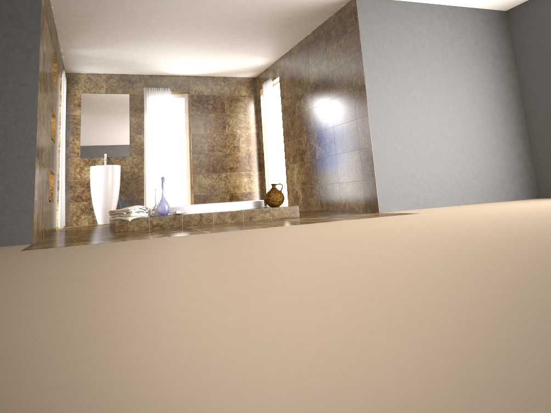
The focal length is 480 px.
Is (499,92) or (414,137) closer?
(414,137)

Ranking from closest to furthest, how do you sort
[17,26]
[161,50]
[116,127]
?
[17,26], [161,50], [116,127]

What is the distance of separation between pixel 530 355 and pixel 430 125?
16.8ft

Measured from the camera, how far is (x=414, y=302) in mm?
1139

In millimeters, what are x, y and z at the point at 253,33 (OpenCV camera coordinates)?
(-305, -2373, 6299)

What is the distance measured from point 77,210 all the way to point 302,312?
7374 mm

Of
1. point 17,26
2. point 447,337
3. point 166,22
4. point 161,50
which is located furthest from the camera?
point 161,50

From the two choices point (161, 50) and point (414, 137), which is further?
point (161, 50)

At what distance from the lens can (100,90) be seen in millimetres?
7833

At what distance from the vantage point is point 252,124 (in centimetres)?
877

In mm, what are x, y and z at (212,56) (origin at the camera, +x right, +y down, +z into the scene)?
(-1009, -2348, 7271)

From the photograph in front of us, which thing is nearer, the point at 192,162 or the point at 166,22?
the point at 166,22

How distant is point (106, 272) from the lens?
2022 millimetres

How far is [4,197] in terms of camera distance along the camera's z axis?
402cm

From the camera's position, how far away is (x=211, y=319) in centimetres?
112

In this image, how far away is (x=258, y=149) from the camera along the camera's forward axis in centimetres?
882

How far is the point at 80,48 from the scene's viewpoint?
6442 mm

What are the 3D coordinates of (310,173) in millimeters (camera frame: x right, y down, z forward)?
(503, -461, 6814)

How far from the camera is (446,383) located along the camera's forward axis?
27.0 inches

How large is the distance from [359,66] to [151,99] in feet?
13.9

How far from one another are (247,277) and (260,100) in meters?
7.32

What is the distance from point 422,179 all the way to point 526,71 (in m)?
2.15

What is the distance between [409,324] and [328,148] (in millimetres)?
5373
